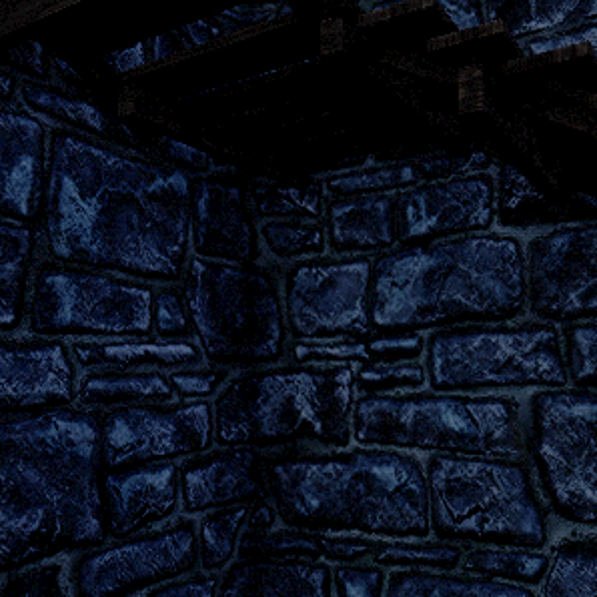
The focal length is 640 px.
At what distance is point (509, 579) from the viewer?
13.1 ft

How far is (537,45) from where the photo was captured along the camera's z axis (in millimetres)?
4210

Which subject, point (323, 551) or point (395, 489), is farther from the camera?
point (323, 551)

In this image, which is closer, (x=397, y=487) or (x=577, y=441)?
(x=577, y=441)

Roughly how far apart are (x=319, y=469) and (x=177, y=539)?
1.13 m

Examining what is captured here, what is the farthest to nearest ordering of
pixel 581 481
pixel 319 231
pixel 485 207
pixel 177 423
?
pixel 319 231, pixel 177 423, pixel 485 207, pixel 581 481

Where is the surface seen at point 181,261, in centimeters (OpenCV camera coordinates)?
(-82, -25, 487)

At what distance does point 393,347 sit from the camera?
4.63 m

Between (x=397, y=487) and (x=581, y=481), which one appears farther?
(x=397, y=487)

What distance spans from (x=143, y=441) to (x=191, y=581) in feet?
3.71

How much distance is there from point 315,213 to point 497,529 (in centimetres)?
272

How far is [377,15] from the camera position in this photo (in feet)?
9.63

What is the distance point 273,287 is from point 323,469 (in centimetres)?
150

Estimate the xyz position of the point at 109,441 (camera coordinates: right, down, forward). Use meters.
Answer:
(-1.17, 0.92, 4.19)

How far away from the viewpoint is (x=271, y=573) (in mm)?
4995

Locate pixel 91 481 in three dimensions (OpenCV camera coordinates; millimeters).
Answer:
(-1241, 1137, 4054)

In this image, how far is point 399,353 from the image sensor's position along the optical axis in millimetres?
4599

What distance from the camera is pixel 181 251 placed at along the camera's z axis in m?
4.88

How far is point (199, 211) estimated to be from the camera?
5078 mm

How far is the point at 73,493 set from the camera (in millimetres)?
3946

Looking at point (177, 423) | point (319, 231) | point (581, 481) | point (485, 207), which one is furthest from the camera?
point (319, 231)

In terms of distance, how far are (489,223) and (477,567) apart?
2350 mm

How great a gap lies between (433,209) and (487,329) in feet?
3.13
